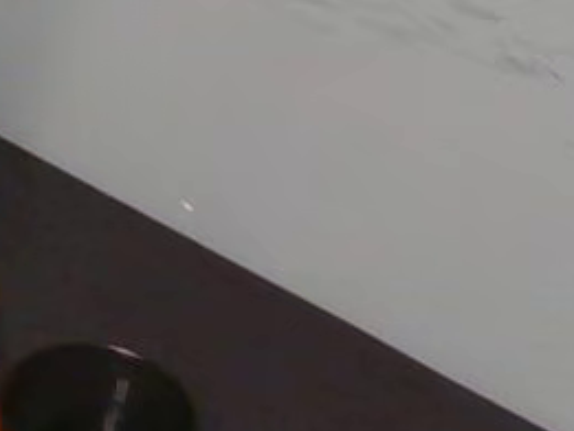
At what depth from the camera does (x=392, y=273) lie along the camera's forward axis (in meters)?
0.473

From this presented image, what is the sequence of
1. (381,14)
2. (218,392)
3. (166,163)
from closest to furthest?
1. (218,392)
2. (381,14)
3. (166,163)

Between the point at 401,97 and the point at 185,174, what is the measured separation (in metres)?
0.141

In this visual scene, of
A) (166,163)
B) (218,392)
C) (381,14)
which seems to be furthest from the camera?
(166,163)

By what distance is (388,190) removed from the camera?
0.460 m

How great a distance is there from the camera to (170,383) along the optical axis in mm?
307

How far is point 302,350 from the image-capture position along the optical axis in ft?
1.461

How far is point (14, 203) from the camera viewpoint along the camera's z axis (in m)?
0.487

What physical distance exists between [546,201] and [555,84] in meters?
0.058

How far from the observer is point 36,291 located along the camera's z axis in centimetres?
42.3

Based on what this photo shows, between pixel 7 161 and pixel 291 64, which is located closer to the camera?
pixel 291 64

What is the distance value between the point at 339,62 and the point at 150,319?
0.535 ft

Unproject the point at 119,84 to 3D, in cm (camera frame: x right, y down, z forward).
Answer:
(-9.7, -7.6, 51.4)

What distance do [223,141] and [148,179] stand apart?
59mm

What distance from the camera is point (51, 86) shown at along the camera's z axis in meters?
0.536

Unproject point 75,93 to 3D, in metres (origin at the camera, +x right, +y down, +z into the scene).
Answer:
(-0.127, -0.073, 0.530)

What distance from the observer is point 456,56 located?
42.5 cm

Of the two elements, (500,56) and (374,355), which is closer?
(500,56)

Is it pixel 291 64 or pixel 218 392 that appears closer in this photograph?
pixel 218 392

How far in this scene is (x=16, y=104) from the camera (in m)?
0.551

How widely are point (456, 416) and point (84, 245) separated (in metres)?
0.216

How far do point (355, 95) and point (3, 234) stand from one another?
0.197 meters

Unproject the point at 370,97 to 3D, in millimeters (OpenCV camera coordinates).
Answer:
(44, -61, 450)
